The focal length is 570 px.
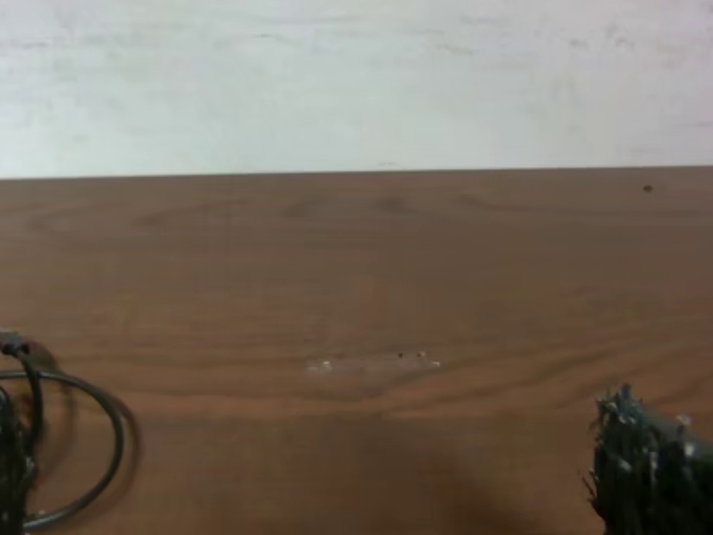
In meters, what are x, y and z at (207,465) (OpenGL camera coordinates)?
(-0.078, -0.103, -0.293)

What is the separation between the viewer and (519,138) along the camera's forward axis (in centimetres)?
61.8

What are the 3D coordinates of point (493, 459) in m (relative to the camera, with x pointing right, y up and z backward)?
(0.069, -0.098, -0.302)

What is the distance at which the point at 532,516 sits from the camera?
0.275 meters

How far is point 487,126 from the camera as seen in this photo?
0.607 meters

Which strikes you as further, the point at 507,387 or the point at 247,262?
the point at 247,262

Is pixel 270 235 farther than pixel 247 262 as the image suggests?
Yes

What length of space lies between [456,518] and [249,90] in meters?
0.437

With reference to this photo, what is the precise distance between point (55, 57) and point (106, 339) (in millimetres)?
317

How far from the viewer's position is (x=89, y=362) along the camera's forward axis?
1.168ft

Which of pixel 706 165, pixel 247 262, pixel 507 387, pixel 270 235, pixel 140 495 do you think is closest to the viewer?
pixel 140 495

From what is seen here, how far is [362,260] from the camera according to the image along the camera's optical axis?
0.464m

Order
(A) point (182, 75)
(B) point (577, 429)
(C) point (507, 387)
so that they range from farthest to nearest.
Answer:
(A) point (182, 75) > (C) point (507, 387) > (B) point (577, 429)

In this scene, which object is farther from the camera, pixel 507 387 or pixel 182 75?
pixel 182 75

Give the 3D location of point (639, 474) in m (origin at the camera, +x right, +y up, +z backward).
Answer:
(0.039, -0.029, -0.084)

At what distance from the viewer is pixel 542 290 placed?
0.432 meters

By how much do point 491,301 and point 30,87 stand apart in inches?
18.81

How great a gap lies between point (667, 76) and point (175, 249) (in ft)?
1.683

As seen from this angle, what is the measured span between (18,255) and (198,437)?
0.276 m

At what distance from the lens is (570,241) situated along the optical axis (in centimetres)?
49.4

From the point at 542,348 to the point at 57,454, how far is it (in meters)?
0.295

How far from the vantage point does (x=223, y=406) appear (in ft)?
1.072

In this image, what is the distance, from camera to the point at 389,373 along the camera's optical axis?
1.163 feet
